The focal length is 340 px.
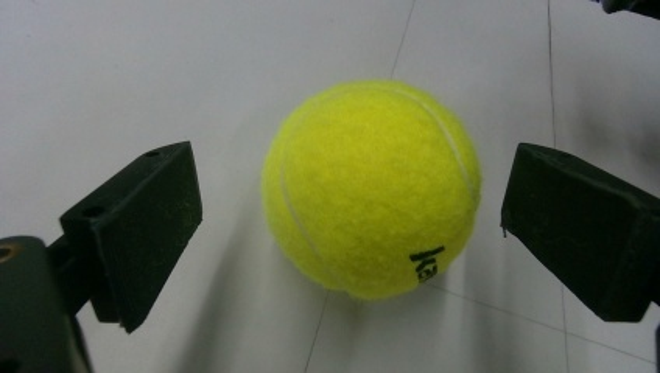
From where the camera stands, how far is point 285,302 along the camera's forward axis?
12.0 cm

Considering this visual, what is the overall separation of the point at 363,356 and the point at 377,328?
0.035 feet

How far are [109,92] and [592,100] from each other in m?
0.262

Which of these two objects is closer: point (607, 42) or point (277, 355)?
point (277, 355)

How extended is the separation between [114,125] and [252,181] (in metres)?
0.065

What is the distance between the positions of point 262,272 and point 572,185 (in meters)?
0.098

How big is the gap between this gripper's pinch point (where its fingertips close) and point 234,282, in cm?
5.7

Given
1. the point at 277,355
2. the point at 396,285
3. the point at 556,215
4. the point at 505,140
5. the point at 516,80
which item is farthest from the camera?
the point at 516,80

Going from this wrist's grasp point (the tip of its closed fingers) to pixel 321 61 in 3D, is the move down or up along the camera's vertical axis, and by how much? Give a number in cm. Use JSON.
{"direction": "up", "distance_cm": 6.4}

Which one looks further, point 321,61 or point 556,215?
point 321,61

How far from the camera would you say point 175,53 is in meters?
0.170

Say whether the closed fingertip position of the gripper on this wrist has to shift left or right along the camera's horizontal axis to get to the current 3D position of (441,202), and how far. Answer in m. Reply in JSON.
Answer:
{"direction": "right", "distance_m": 0.022}

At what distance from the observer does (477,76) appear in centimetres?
19.7

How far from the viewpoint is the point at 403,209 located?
7.8 centimetres

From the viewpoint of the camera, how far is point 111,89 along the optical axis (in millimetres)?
153

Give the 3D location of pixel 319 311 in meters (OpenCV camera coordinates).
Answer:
(-0.003, 0.045, 0.121)

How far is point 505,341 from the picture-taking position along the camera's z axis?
0.126 meters

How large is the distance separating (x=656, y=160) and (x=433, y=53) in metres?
0.135

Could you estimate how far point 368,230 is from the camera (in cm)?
7.8

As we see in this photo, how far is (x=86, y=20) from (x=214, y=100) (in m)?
0.083

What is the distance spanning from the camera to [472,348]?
12.2cm

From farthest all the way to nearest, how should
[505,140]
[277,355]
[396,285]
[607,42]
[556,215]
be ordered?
[607,42]
[505,140]
[277,355]
[396,285]
[556,215]

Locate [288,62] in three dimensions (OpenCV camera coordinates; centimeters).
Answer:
(-2.2, -6.6, 17.9)

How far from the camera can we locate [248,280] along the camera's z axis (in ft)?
0.400

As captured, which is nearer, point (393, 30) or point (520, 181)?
point (520, 181)

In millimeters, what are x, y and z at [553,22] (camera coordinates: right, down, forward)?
(159, -117, 237)

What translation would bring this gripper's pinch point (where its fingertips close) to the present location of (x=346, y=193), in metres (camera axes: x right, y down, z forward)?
(-0.001, 0.006, -0.029)
